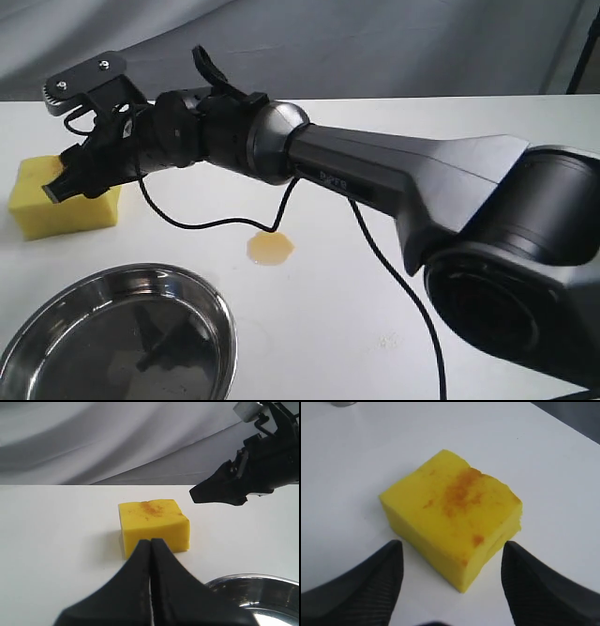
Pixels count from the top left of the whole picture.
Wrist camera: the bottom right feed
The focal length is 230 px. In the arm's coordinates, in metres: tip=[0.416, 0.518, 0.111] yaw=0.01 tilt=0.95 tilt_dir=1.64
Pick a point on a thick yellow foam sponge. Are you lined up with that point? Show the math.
Thick yellow foam sponge: pixel (451, 509)
Going straight down, the gripper lands at: (456, 612)
Gap right in the image ~ -0.004 m
Gap up in the image ~ 0.082 m
Image right, in the arm's axes = (cos(yaw), sin(yaw)) = (cos(0.01), sin(0.01)) = (1.000, 0.010)
Image up, in the arm's axes = (-sin(yaw), cos(yaw)) = (-0.010, 1.000)
Move = gap right * image right + gap up * image up = -0.004 * (1.000, 0.010) + 0.082 * (-0.010, 1.000) = (-0.005, 0.082) m
New position = tip + move = (0.416, 0.518) + (-0.005, 0.082) = (0.411, 0.600) m
Length of the move = sqrt((-0.005)**2 + 0.082**2) = 0.082 m
Lined up (within 0.02 m)? 0.082 >= 0.02, so no
